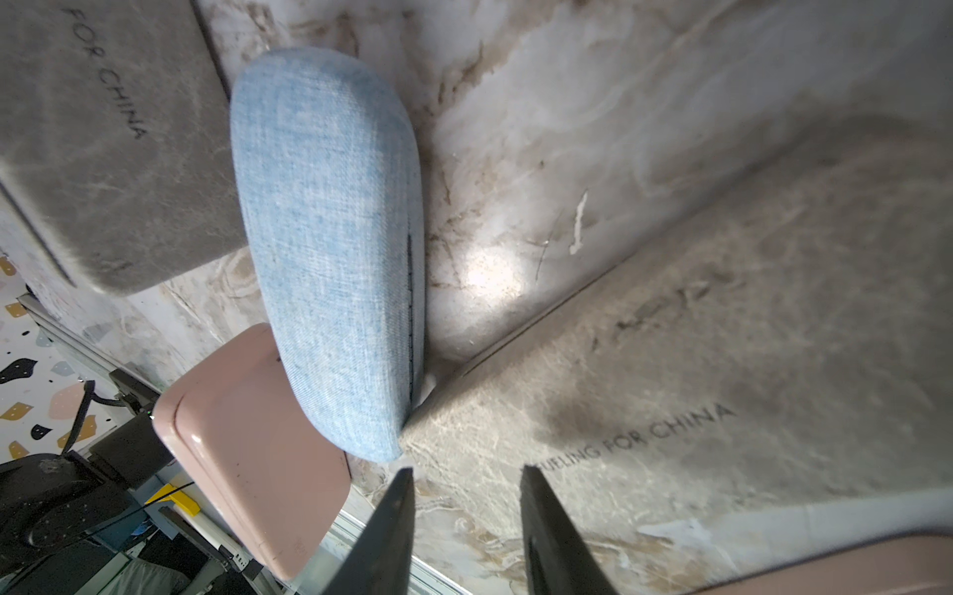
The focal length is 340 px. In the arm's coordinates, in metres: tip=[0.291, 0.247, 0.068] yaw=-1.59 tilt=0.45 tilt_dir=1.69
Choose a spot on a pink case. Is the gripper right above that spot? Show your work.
Pink case: pixel (233, 426)
Spot straight below the gripper: (496, 434)
Gap right in the image ≈ -0.121 m
Gap up in the image ≈ -0.036 m (measured parallel to the ground, though from here the point appears above the landing spot)
Image right, in the arm's axes = (cos(yaw), sin(yaw)) = (cos(-1.59), sin(-1.59)) = (-0.019, -1.000)
Image up, in the arm's axes = (-sin(yaw), cos(yaw)) = (1.000, -0.019)
Move = gap right * image right + gap up * image up = -0.121 * (-0.019, -1.000) + (-0.036) * (1.000, -0.019) = (-0.034, 0.122) m
New position = tip + move = (0.291, 0.247) + (-0.034, 0.122) = (0.257, 0.369) m
Distance to move = sqrt((-0.034)^2 + 0.122^2) = 0.127 m
Lined up (within 0.02 m)? 0.127 >= 0.02, so no
